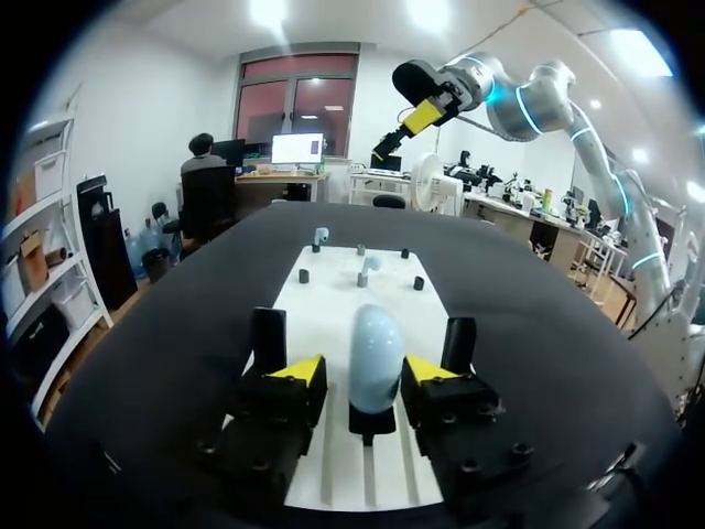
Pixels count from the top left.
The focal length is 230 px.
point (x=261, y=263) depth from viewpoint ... 27cm
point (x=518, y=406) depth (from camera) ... 11cm
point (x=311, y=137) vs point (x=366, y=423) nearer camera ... Point (x=366, y=423)
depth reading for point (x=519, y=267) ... 34cm
